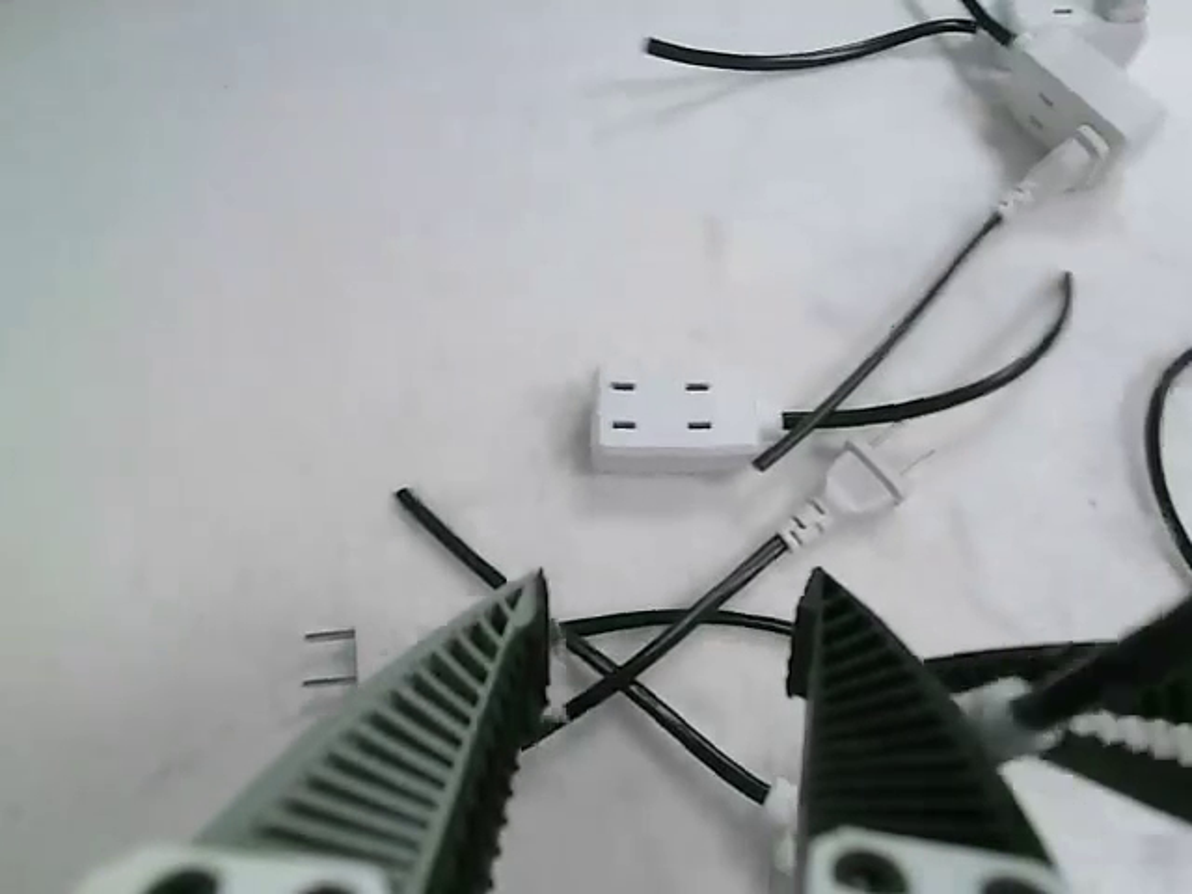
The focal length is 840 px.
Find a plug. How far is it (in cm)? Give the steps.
Location: (693, 423)
Edges: (593, 420), (779, 425)
Apparent span = √((779 - 593)² + (425 - 420)²) = 186 px
Real span ≈ 6.0 cm
Depth = focal length × real span / apparent span = 840 × 6.0 / 186 = 27.1 cm
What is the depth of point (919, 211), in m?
0.296
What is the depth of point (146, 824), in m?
0.229
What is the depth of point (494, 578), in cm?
24.6
